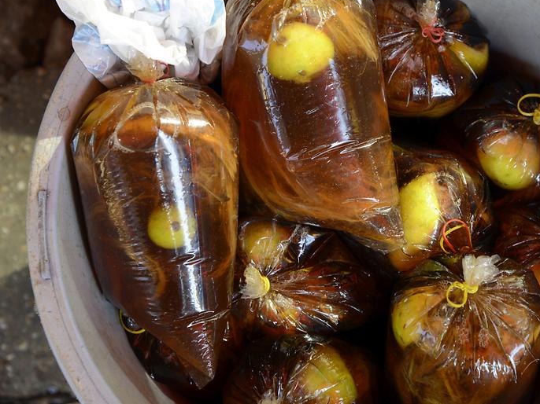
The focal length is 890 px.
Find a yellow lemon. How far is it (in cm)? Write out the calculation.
Position in the image: (419, 211)
Edges: (412, 252), (423, 174)
Span in pixels = √((423 - 412)² + (252 - 174)²) = 79 px
Physical span ≈ 5.5 cm
Depth = focal length × physical span / span in pixels = 890 × 5.5 / 79 = 62.0 cm
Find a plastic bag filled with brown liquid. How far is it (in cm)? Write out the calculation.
Position in the image: (162, 211)
Edges: (148, 77), (197, 383)
Span in pixels = √((197 - 148)² + (383 - 77)²) = 310 px
Physical span ≈ 19.6 cm
Depth = focal length × physical span / span in pixels = 890 × 19.6 / 310 = 56.3 cm
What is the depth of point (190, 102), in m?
0.569
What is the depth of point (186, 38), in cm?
59.2
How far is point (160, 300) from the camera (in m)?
0.565
